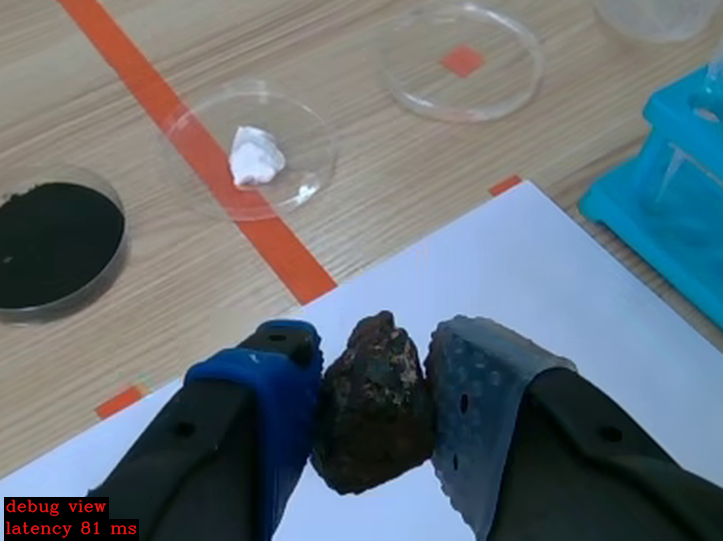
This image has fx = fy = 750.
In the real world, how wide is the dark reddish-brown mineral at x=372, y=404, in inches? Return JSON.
{"result_in": 0.8}
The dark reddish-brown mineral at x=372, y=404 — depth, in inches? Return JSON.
{"result_in": 5.2}
